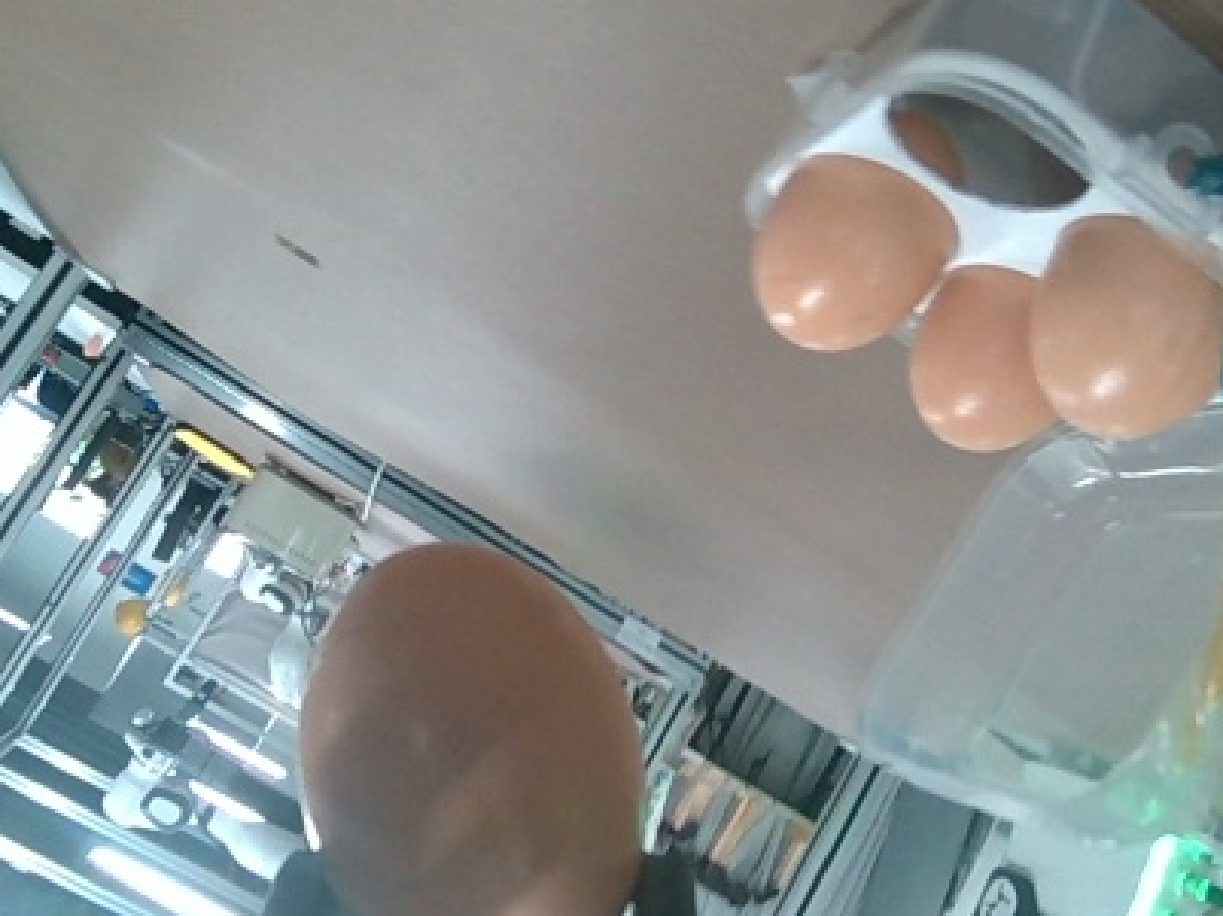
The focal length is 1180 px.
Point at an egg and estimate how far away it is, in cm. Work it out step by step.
Location: (473, 768)
Endpoints: (305, 776), (643, 776)
Size in the image = 643 - 305 = 338 px
Real size ~ 4.4 cm
Depth = focal length * real size / size in the image = 1180 * 4.4 / 338 = 15.4 cm
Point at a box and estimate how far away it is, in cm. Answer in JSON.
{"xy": [1060, 10], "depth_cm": 21.3}
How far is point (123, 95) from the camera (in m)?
0.638
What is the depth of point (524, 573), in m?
0.167
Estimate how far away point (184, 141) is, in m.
0.653
